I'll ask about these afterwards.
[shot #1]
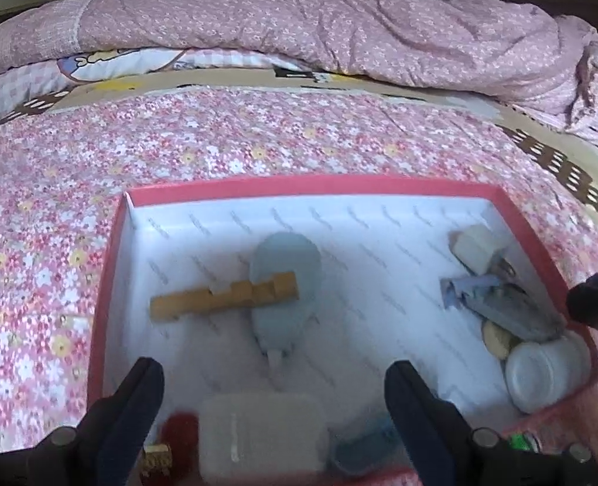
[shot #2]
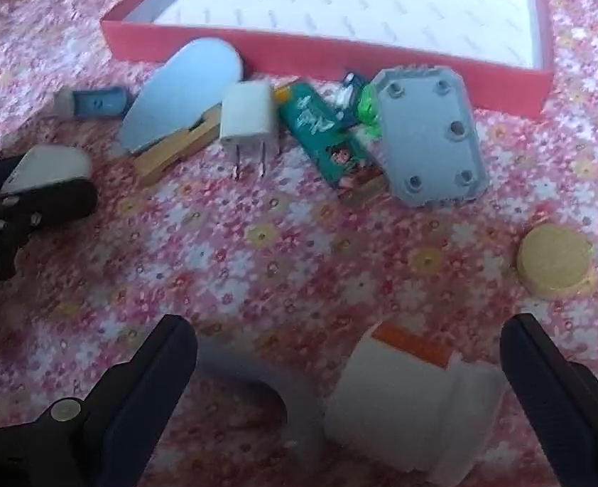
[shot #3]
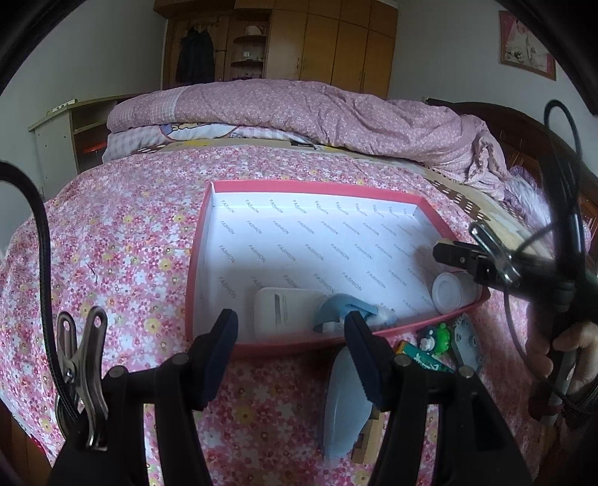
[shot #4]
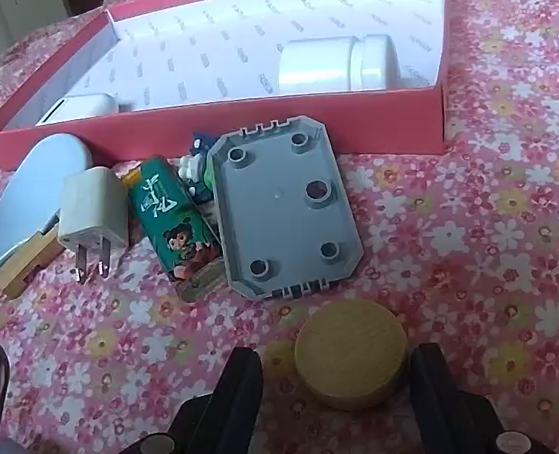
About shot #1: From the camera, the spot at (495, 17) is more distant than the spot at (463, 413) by 390 millimetres.
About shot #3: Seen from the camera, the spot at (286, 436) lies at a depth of 109 millimetres.
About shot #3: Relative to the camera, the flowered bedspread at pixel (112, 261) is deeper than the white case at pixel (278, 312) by 26 millimetres.
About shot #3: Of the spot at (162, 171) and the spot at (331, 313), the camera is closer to the spot at (331, 313).
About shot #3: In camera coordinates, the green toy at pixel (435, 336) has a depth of 155 millimetres.
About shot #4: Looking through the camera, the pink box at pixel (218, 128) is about 189 millimetres away.
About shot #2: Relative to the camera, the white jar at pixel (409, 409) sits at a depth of 109 millimetres.
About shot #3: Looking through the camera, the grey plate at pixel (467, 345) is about 148 millimetres away.
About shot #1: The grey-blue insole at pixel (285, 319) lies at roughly 173 millimetres from the camera.
